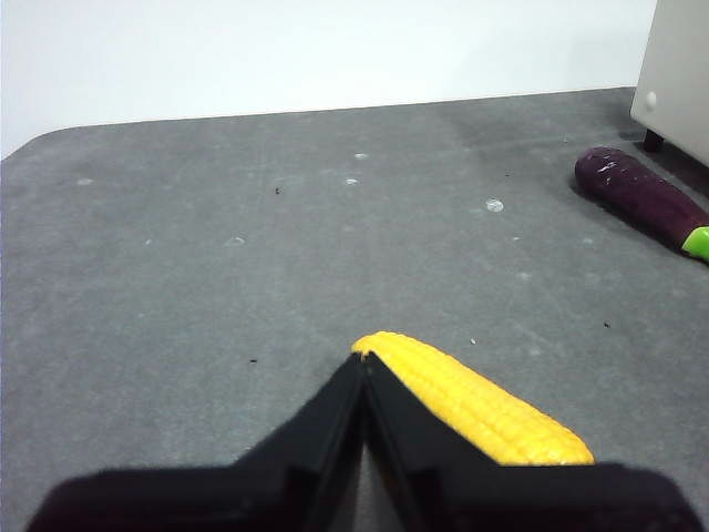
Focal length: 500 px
### In three-dimensional space, how far apart are the spot at pixel (23, 325) and the spot at pixel (17, 118)? Reply in plain English.
distance from the spot at pixel (23, 325) to the spot at pixel (17, 118) is roughly 0.507 m

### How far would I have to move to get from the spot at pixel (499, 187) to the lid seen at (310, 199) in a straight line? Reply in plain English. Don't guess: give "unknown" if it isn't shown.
unknown

### For this image, determine the depth of the spot at pixel (410, 263). Reply in plain English.
The spot at pixel (410, 263) appears at a camera distance of 0.383 m.

